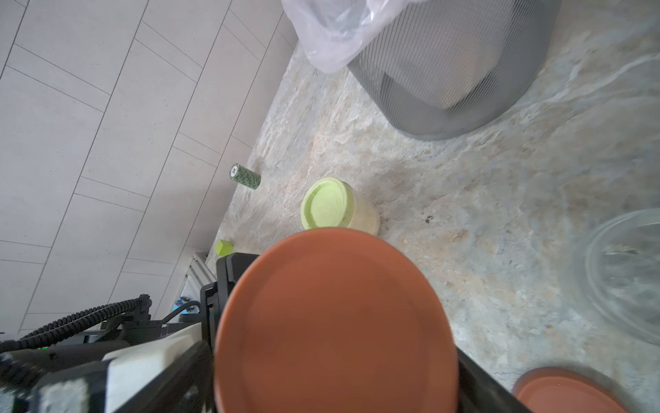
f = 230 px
### In a vertically flipped version of this photo, is the red lid at (553, 390) on the left or right?
Right

### If the red lid at (553, 390) slid into the fitted lid at (326, 208), which way would the fitted lid at (326, 208) get knocked from the camera's view, left or right?
Left

### Using top-left origin pixel coordinates, which of the fitted lid at (326, 208) or the red lid at (553, 390) has the maximum vertical coordinate?
The red lid

